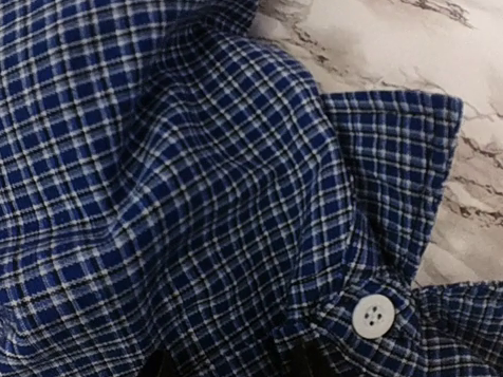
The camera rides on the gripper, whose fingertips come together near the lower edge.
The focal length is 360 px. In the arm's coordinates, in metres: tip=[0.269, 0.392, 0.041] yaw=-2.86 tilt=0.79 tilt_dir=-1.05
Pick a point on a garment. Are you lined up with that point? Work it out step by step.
Garment: at (130, 183)
Going straight down, the gripper lands at: (234, 359)
Offset right in the image: about -0.023 m
Offset up in the image: about 0.050 m
Image right, in the arm's axes = (cos(yaw), sin(yaw)) = (cos(-2.86), sin(-2.86)) = (-0.961, -0.278)
Image up, in the arm's axes = (-sin(yaw), cos(yaw)) = (0.278, -0.961)
Move = offset right * image right + offset up * image up = -0.023 * (-0.961, -0.278) + 0.050 * (0.278, -0.961) = (0.036, -0.042) m
Goal = tip + move = (0.269, 0.392) + (0.036, -0.042) = (0.305, 0.350) m
Distance to move = sqrt(0.036^2 + (-0.042)^2) = 0.055 m
Lined up (within 0.02 m)? 0.055 >= 0.02, so no
